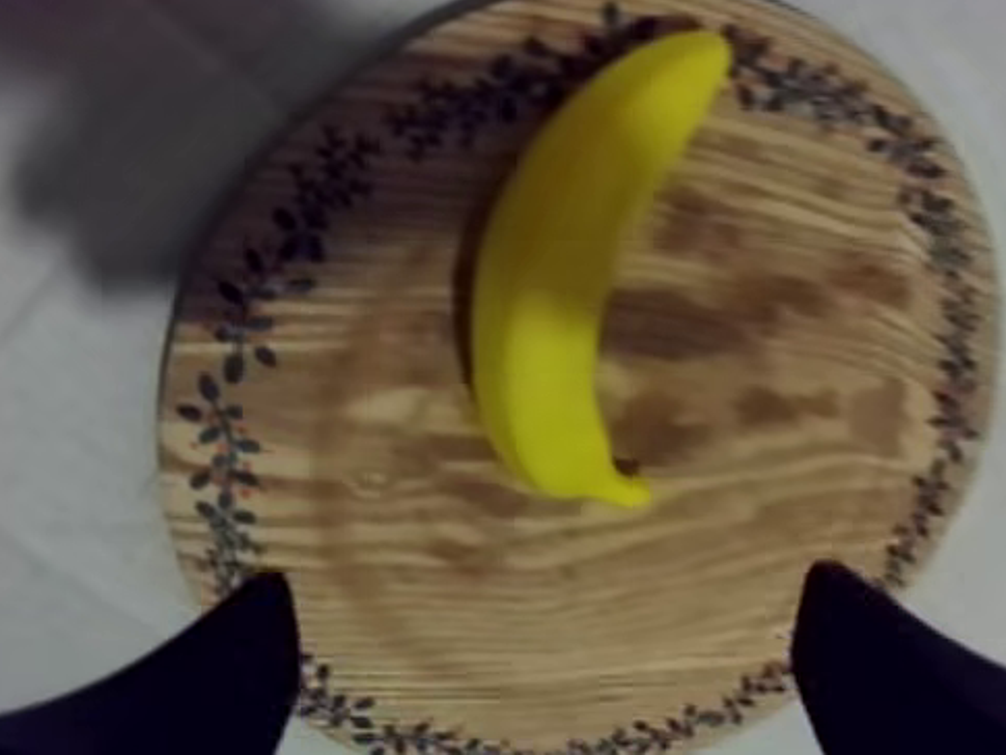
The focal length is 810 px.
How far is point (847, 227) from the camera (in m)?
0.25
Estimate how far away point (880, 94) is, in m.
0.23
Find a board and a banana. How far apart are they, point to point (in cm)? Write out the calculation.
Board: pixel (793, 372), depth ≈ 27.0 cm
Banana: pixel (569, 287), depth ≈ 21.6 cm
Gap in the image plane ≈ 8.4 cm
Depth gap = 27.0 − 21.6 = 5.4 cm
Distance = √(gap in the image plane² + depth gap²) = √(8.4² + 5.4²) = 10.0 cm
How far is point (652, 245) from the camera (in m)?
0.24
